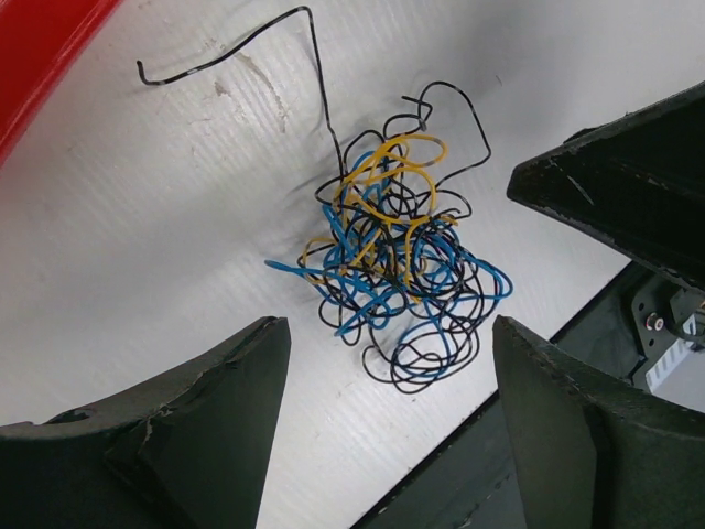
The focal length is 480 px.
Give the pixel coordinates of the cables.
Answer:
[394, 265]

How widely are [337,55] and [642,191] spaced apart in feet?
0.457

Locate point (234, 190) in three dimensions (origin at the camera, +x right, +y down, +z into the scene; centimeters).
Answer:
(-5.1, -3.1, 20.7)

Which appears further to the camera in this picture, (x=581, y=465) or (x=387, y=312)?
(x=387, y=312)

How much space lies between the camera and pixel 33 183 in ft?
0.589

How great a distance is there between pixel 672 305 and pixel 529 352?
31.5 cm

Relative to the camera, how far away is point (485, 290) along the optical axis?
27.6cm

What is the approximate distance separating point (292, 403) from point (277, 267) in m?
0.073

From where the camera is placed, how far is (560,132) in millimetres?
272

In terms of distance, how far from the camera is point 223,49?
0.632 feet

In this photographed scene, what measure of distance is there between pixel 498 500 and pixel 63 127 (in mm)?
342

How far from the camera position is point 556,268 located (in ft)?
0.978

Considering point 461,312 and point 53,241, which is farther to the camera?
point 461,312

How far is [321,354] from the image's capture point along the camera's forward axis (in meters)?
0.243

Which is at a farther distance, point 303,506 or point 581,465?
point 303,506

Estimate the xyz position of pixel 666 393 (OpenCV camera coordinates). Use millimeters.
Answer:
(283, 117, 397)

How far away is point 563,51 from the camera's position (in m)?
0.258

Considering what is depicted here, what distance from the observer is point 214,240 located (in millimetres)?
209
